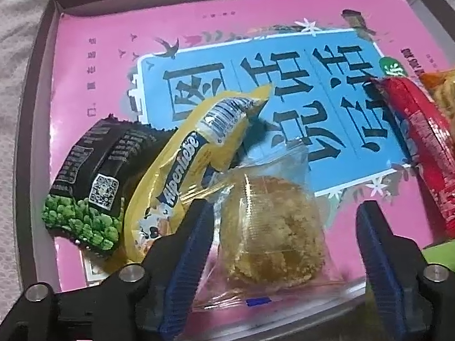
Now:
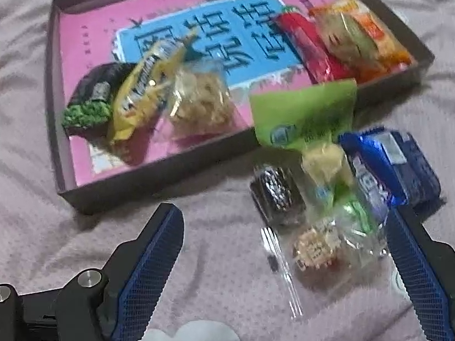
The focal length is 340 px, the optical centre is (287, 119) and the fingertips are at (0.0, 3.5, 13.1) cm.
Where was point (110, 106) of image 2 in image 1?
[119, 222]
